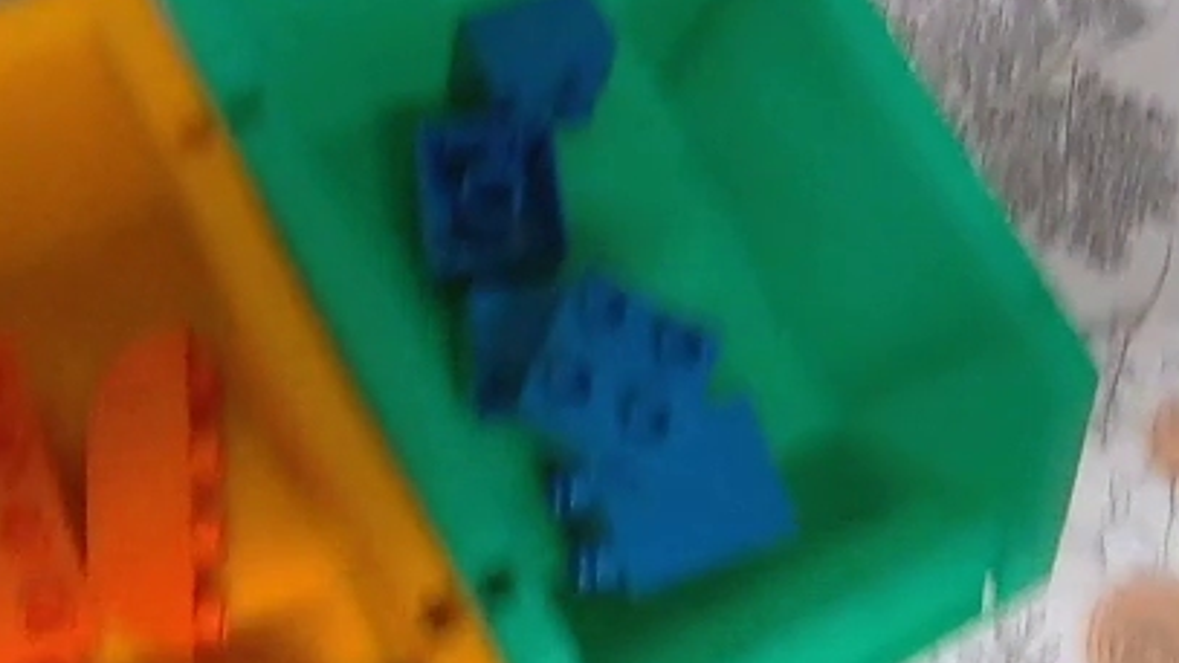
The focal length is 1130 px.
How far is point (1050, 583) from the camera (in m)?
0.277
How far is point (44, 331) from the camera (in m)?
0.245
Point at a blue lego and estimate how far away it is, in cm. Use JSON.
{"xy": [537, 53], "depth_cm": 24.6}
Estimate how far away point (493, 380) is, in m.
0.229
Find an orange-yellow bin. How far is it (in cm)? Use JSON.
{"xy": [21, 169], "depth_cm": 21.1}
